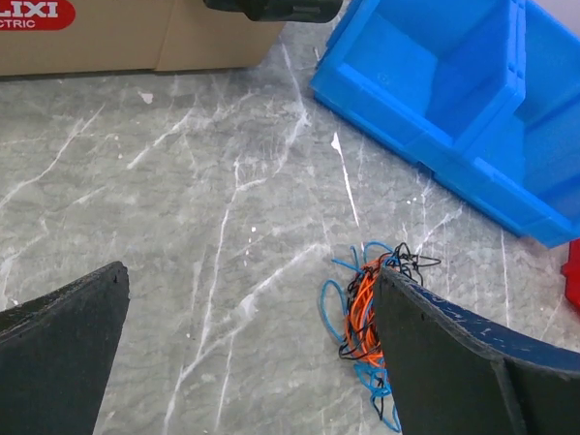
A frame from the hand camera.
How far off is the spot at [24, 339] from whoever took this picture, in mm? 82
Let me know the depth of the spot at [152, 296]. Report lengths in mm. 264
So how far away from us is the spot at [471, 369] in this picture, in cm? 7.9
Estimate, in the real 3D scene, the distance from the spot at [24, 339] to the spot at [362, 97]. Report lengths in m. 0.348
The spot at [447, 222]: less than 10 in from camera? no
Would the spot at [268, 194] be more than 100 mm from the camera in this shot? yes
